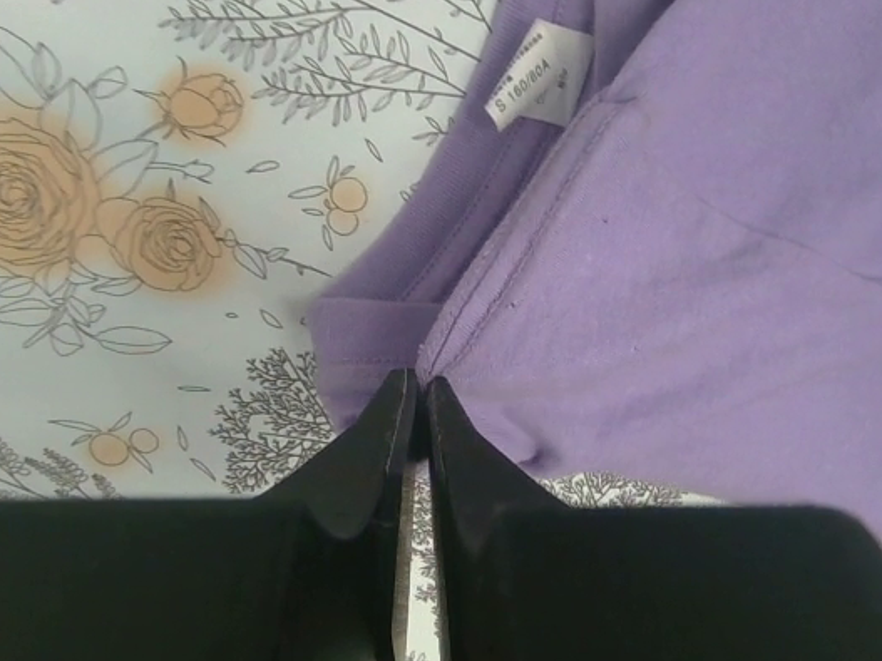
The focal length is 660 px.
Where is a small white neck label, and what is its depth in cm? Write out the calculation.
Position in the image: (541, 69)
Opposite edges: (527, 117), (556, 25)
Size in pixels = √((556 − 527)² + (117 − 25)²) = 96 px
True size ≈ 2.4 cm
Depth = focal length × true size ÷ size in pixels = 660 × 2.4 ÷ 96 = 16.5 cm
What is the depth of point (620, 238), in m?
0.18
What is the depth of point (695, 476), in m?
0.21
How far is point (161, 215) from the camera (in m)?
0.18
